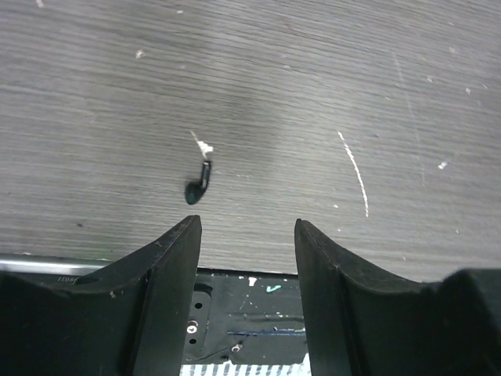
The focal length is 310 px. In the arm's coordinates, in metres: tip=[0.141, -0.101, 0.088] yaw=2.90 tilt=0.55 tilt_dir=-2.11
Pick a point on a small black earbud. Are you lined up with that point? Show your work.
Small black earbud: at (196, 189)
Spot straight below the gripper: (228, 175)
Gap right in the picture: about -0.023 m
Gap up in the picture: about -0.008 m
Picture right, in the arm's axes = (cos(yaw), sin(yaw)) = (cos(2.90), sin(2.90)) = (-0.971, 0.239)
Picture up, in the arm's axes = (-sin(yaw), cos(yaw)) = (-0.239, -0.971)
Move = gap right * picture right + gap up * picture up = -0.023 * (-0.971, 0.239) + (-0.008) * (-0.239, -0.971) = (0.024, 0.002) m
Target = tip + move = (0.141, -0.101) + (0.024, 0.002) = (0.165, -0.099) m
Distance to move = sqrt(0.024^2 + 0.002^2) = 0.024 m
Lined up (within 0.02 m)? 0.024 >= 0.02, so no
